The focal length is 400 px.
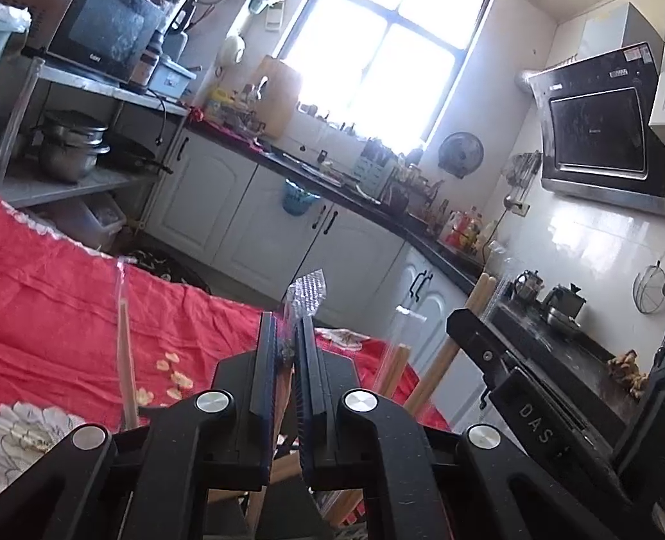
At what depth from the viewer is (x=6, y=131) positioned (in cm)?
60.6

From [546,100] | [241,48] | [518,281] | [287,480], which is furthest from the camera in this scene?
[241,48]

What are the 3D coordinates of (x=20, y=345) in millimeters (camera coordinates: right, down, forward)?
(-274, 77, 270)

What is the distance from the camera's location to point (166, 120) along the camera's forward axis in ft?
5.49

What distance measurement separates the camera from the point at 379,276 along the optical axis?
6.529ft

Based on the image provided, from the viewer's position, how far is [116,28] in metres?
0.79

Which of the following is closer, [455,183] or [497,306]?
[497,306]

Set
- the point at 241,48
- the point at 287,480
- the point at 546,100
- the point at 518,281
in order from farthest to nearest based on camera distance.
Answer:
the point at 241,48 → the point at 546,100 → the point at 518,281 → the point at 287,480

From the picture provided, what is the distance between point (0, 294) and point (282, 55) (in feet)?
7.80

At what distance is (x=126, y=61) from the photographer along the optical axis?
91.8 cm

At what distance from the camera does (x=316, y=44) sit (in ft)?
7.32

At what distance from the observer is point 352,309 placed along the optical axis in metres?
2.04

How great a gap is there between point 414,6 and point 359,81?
713 millimetres

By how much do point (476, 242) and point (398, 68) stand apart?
1.22m

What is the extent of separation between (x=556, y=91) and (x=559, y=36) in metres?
1.22

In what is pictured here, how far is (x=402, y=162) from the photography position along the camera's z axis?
7.673 feet

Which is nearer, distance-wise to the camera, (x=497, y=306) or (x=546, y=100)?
(x=497, y=306)

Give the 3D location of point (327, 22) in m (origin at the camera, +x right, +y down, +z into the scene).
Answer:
(0.013, -1.586, 2.204)

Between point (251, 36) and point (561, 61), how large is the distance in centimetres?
205.0

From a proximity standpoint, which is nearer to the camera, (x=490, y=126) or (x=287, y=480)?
(x=287, y=480)

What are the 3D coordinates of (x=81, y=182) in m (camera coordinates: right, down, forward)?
(-0.824, -0.280, 1.097)

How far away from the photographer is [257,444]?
69mm

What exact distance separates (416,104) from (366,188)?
2.186 ft
